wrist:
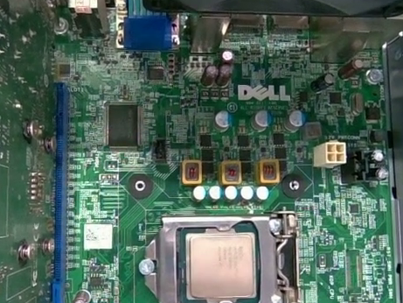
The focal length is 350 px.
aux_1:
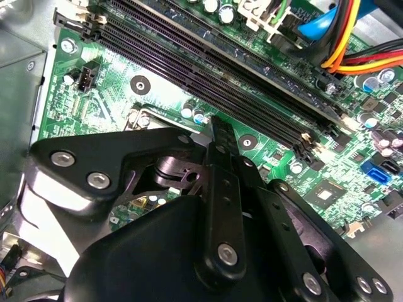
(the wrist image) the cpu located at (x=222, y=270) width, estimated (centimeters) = 3.2
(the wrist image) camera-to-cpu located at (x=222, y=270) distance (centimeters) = 16.1
